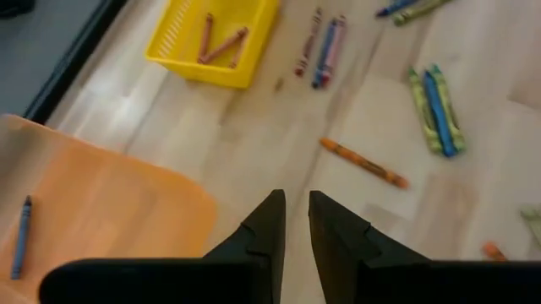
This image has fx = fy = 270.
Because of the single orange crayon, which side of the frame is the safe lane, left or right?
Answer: left
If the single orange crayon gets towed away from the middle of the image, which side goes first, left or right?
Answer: right
